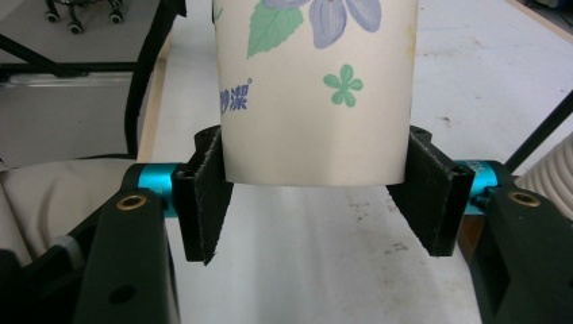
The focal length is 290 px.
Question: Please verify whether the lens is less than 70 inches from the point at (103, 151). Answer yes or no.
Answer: Yes

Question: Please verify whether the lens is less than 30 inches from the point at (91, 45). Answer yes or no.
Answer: No

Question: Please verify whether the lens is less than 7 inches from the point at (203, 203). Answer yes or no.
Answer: Yes

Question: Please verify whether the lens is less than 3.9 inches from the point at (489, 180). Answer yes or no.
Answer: Yes

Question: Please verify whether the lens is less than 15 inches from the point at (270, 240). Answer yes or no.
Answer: Yes

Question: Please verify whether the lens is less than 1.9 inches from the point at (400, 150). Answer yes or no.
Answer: No

